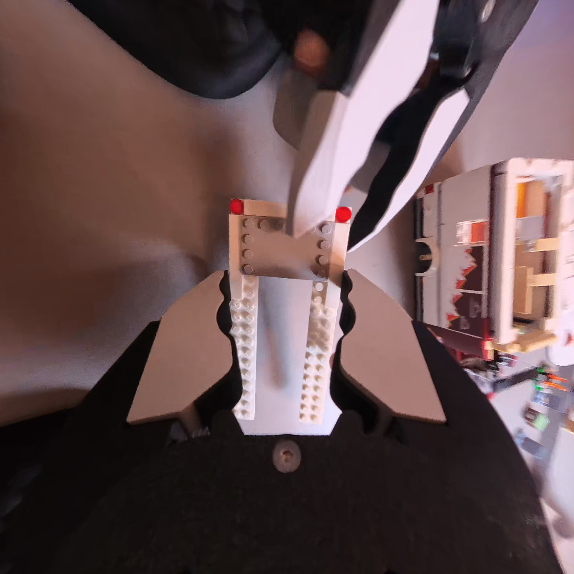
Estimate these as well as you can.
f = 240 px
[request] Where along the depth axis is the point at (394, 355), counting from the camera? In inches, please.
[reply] About 3.0 in
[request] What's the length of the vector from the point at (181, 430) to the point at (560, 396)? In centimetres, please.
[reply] About 46.5 cm
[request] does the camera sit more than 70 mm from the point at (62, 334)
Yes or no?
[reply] Yes
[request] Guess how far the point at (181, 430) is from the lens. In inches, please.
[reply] About 2.4 in
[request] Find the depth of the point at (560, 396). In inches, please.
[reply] About 12.2 in
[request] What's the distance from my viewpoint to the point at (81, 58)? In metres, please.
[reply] About 0.126 m
